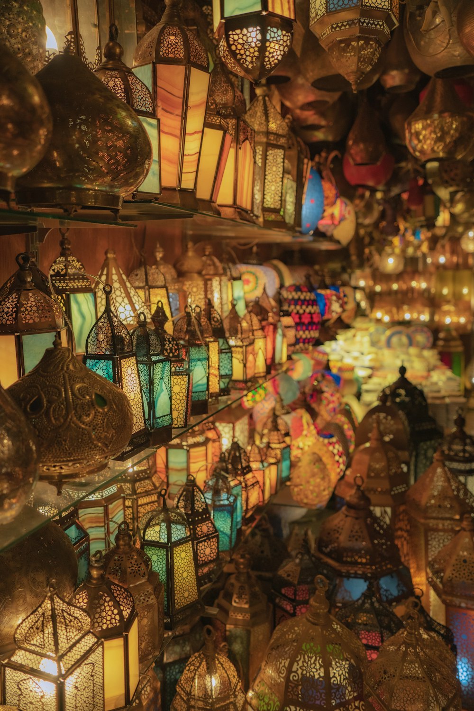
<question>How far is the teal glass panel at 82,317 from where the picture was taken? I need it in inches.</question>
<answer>67.9 in</answer>
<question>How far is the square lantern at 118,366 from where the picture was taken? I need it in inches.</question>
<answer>62.5 in</answer>
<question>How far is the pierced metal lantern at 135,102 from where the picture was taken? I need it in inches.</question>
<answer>62.4 in</answer>
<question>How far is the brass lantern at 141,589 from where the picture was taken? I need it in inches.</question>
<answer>66.2 in</answer>
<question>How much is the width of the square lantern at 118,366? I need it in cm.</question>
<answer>7.4 cm</answer>
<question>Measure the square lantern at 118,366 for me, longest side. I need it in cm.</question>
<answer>28.8 cm</answer>
